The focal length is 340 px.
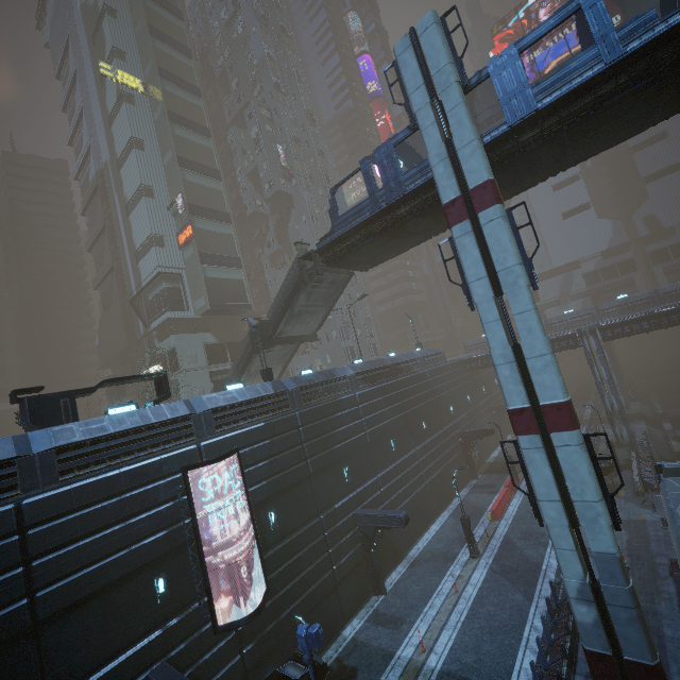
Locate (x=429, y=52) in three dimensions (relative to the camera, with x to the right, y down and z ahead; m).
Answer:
(3.87, -12.38, 14.64)

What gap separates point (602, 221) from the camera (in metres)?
63.5

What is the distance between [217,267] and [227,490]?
29.5 metres

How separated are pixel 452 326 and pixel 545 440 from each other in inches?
2586

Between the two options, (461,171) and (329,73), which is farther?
(329,73)

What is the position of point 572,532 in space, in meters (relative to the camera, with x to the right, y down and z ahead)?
(8.78, 7.29, 12.85)

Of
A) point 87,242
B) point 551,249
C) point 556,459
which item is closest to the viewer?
point 556,459

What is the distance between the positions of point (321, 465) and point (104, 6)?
59.0 meters

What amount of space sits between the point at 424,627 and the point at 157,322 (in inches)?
1417

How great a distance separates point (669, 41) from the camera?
1113 centimetres

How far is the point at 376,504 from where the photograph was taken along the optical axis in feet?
75.7

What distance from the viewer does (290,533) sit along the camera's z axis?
710 inches

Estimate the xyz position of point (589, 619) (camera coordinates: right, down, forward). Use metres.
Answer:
(9.13, 10.25, 12.45)

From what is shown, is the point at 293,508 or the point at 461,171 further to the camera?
the point at 293,508

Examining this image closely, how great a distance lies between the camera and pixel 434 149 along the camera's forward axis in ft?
48.8

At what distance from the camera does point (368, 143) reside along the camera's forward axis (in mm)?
76875

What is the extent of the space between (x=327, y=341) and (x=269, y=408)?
3060 cm

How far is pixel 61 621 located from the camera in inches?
426

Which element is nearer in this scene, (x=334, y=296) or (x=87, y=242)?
(x=334, y=296)

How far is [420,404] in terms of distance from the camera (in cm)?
3152

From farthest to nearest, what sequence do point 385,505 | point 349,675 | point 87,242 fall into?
point 87,242, point 385,505, point 349,675

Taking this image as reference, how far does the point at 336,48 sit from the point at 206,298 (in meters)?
76.5

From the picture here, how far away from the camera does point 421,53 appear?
48.5 feet
